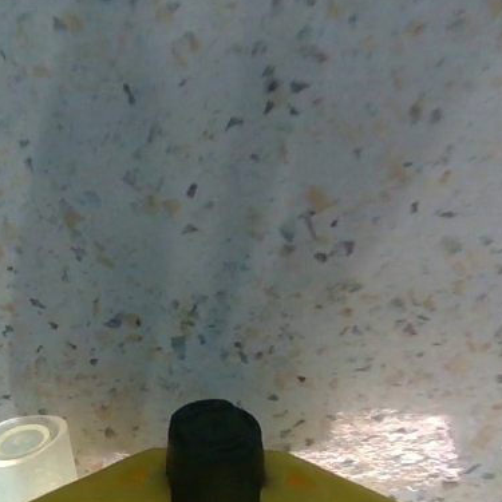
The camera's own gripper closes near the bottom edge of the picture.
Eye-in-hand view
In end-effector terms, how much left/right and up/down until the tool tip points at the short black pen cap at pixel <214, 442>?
left by 0.0 centimetres and up by 1.7 centimetres
